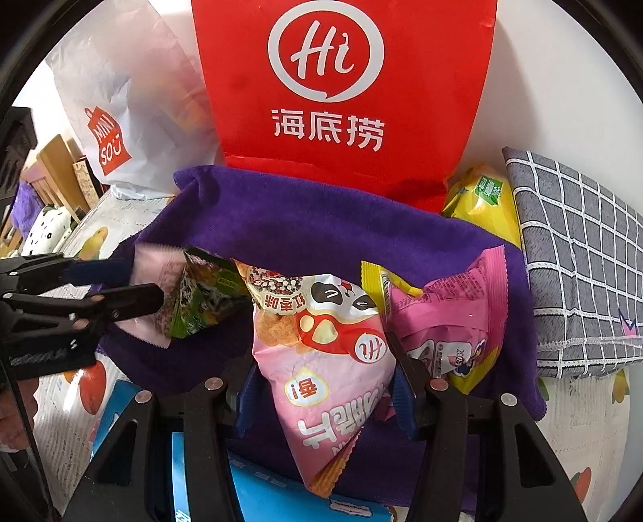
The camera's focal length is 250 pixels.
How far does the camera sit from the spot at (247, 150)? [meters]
0.211
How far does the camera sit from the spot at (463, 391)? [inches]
4.5
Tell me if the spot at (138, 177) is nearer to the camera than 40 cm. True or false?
true
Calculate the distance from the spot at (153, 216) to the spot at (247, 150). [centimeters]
14.4
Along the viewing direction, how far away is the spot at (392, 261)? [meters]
0.198
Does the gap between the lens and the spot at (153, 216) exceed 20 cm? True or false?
true
